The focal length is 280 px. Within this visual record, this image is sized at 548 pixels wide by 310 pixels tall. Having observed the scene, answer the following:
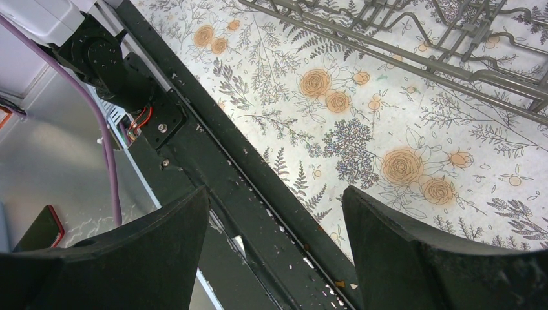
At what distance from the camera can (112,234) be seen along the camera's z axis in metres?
0.084

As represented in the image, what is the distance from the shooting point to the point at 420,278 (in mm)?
69

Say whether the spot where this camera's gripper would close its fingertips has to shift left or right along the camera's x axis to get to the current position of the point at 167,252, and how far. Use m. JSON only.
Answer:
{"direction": "left", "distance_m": 0.036}

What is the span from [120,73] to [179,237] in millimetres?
357

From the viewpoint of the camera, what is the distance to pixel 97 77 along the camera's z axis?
14.11 inches

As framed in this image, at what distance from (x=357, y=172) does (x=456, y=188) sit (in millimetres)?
97

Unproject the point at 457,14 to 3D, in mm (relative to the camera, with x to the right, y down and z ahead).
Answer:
(197, -157, 301)

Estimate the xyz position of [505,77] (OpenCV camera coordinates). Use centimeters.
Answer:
(23.0, -8.2, 27.8)

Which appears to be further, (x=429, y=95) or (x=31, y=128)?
(x=31, y=128)

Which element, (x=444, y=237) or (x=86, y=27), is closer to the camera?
(x=444, y=237)

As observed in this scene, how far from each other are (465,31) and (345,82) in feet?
0.442

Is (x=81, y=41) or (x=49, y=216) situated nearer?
(x=81, y=41)

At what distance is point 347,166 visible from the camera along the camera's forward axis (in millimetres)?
317

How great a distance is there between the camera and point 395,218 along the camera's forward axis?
9.6 centimetres

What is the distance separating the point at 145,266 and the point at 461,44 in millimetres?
359

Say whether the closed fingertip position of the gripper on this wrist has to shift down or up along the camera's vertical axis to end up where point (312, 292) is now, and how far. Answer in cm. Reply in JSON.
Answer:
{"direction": "down", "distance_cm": 12.8}

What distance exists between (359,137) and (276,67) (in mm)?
152

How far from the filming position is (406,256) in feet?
0.249

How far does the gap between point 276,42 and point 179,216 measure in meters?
0.342

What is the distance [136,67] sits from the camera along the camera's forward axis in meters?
0.488

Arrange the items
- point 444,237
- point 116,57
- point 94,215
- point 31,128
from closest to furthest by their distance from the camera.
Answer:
1. point 444,237
2. point 116,57
3. point 94,215
4. point 31,128

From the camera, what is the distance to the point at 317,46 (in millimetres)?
366

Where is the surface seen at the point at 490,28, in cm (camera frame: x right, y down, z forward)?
(22.6, -13.7, 29.2)

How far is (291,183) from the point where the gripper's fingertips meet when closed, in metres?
0.190

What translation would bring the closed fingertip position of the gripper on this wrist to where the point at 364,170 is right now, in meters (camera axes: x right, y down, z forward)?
(0.099, -0.005, 0.160)

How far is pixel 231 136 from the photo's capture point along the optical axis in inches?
15.42

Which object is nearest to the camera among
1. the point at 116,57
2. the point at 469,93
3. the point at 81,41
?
the point at 469,93
